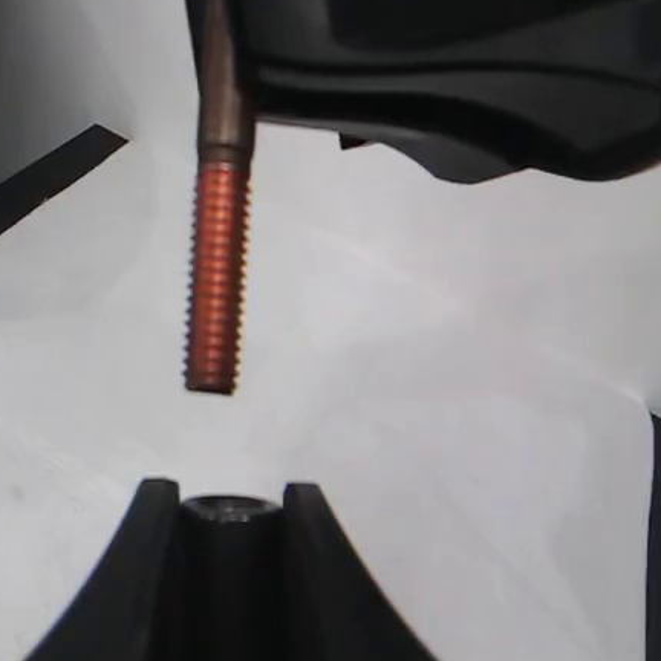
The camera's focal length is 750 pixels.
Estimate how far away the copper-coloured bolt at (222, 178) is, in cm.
8.9
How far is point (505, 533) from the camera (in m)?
0.440
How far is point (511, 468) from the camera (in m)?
0.482
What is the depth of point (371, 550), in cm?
41.3
